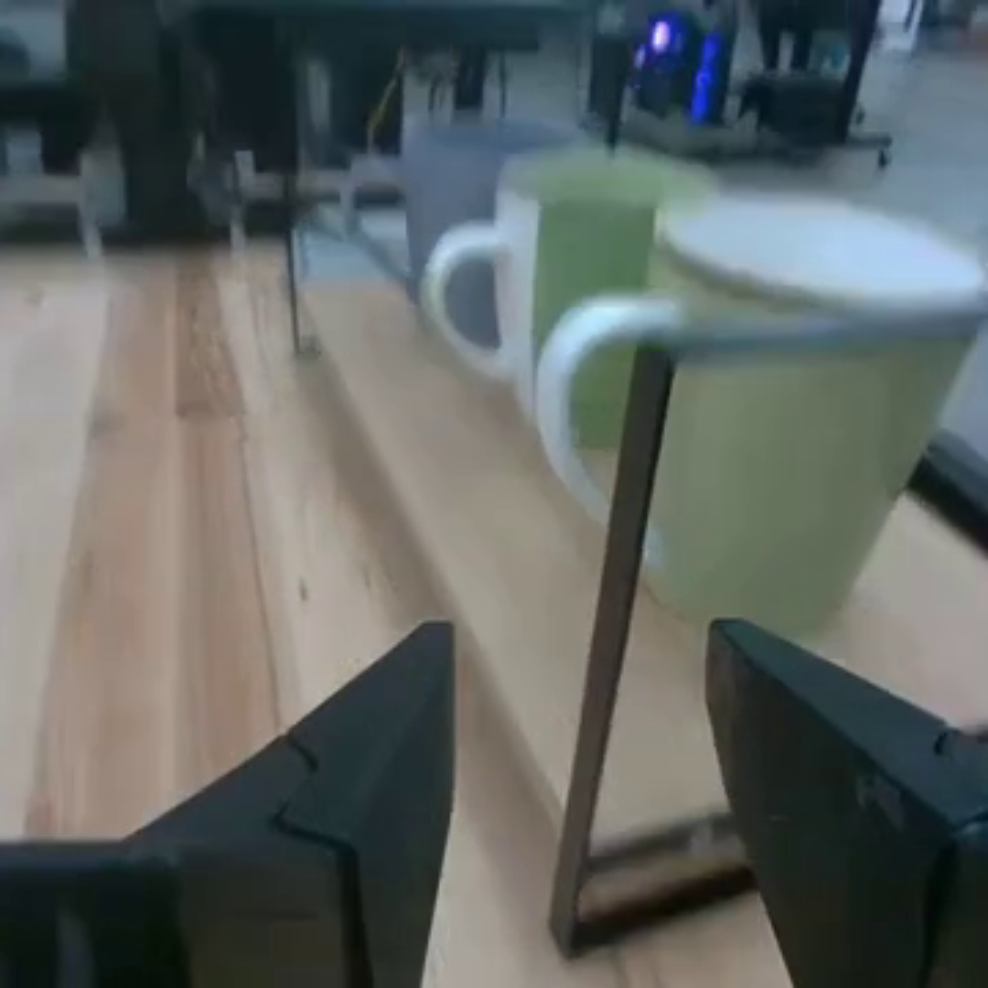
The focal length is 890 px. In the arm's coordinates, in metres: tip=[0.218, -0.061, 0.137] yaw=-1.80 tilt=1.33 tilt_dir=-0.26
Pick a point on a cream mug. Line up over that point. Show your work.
Cream mug: at (808, 413)
Spot straight below the gripper: below the image
Error right in the image ≈ 0.083 m
Error up in the image ≈ 0.145 m
Image right, in the arm's axes = (cos(yaw), sin(yaw)) = (cos(-1.80), sin(-1.80)) = (-0.227, -0.974)
Image up, in the arm's axes = (-sin(yaw), cos(yaw)) = (0.974, -0.227)
Move = error right × image right + error up × image up = 0.083 × (-0.227, -0.974) + 0.145 × (0.974, -0.227) = (0.122, -0.114) m
Target = tip + move = (0.218, -0.061) + (0.122, -0.114) = (0.340, -0.175) m
Length of the move = √(0.122² + (-0.114)²) = 0.167 m
Already lined up (within 0.02 m)? 0.167 ≥ 0.02, so no
